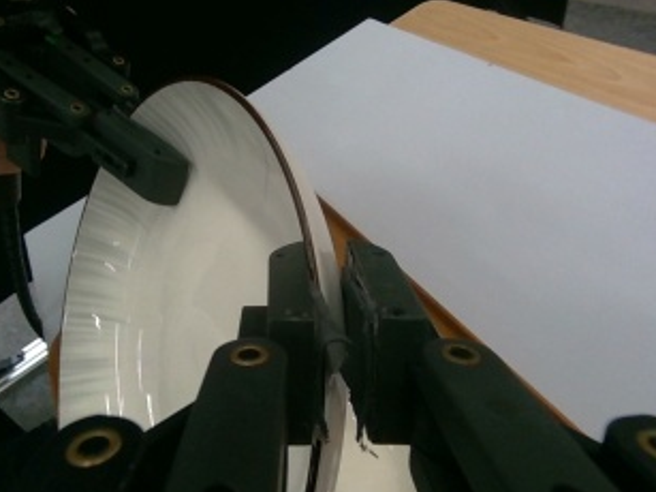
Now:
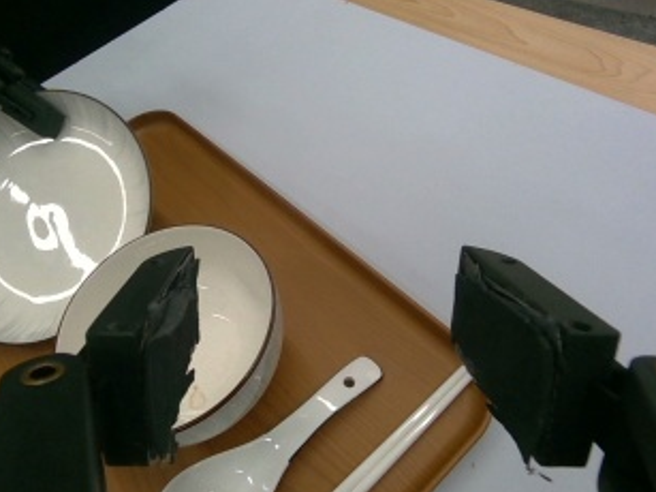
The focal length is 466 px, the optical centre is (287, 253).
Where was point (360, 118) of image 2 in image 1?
[513, 204]
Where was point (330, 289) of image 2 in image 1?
hidden
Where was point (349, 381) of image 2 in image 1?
out of view
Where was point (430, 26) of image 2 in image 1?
[589, 91]
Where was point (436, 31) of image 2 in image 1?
[598, 97]
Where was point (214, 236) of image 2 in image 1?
hidden
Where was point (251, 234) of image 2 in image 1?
hidden
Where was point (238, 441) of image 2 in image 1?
out of view
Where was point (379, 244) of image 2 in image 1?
[546, 366]
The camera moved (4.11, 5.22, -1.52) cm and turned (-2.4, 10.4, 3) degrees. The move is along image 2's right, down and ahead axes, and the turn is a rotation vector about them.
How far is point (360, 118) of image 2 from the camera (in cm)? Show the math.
In image 1: (513, 204)
Lens distortion: small
With the camera's turn undone = (513, 204) rotated by (2.4, -10.4, -3) degrees = (414, 179)
Disparity in y = 179 - 118 = 61 px
Pixels from centre = 179 - 253 = -74 px
Depth = (focal length * move down - pixels from centre * move ahead) / disparity = (466 * 5.22 - (-74) * (-1.52)) / 61 = (2432.52 - 112.48) / 61 = 2320.04 / 61 = 38.0 cm
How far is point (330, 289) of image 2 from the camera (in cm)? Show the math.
In image 1: hidden, so can't triangulate
Depth by eye: about 29.0 cm
